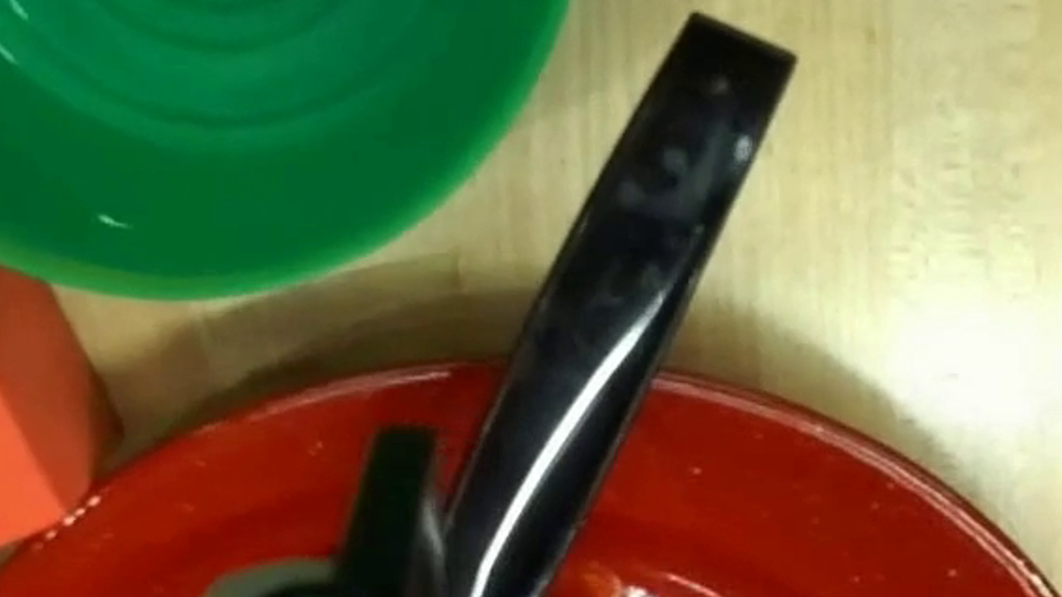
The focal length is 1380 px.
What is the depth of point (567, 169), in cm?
25.6
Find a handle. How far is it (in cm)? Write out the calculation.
Location: (620, 290)
Opposite edges: (530, 312), (655, 372)
Apparent span = sqrt((655 - 530)^2 + (372 - 312)^2) = 139 px
Real span ≈ 2.0 cm
Distance from the camera = focal length * real span / apparent span = 1380 * 2.0 / 139 = 19.9 cm
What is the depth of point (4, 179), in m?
0.21
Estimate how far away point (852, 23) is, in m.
0.25
